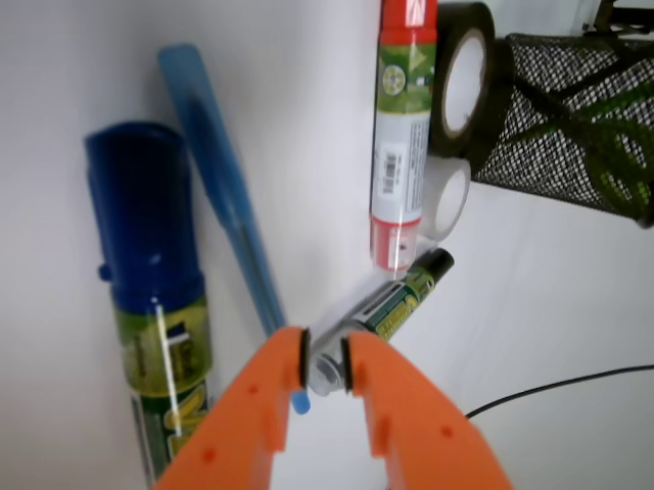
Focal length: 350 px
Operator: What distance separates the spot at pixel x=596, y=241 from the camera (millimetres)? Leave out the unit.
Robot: 495
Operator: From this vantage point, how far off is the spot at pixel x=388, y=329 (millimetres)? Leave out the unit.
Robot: 174
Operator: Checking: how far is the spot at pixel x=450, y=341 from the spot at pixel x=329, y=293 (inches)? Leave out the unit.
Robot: 11.0
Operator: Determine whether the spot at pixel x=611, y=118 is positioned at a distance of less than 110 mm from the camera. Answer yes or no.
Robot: No
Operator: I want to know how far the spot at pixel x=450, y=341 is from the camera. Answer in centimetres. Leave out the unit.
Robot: 39.0
